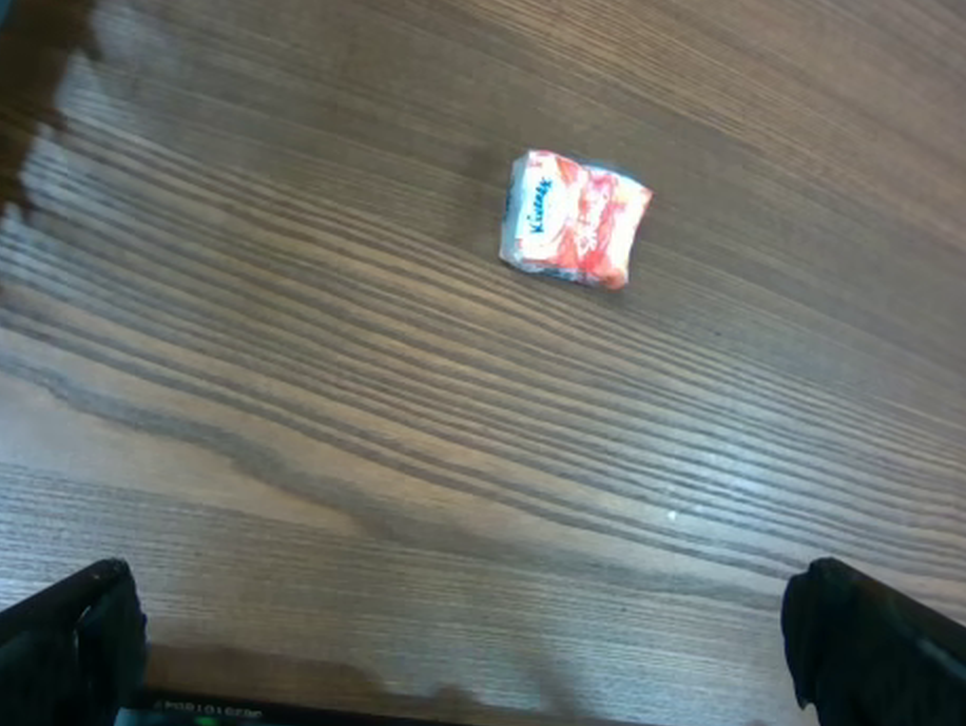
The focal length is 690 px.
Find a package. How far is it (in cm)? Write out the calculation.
Position in the image: (578, 203)
Opposite edges: (506, 202), (634, 239)
Size in pixels = sqrt((634 - 506)^2 + (239 - 202)^2) = 133 px
True size: about 6.7 cm
Depth = focal length * true size / size in pixels = 690 * 6.7 / 133 = 34.8 cm
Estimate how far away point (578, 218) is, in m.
0.335
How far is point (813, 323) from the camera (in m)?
0.419
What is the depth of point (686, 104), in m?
0.391
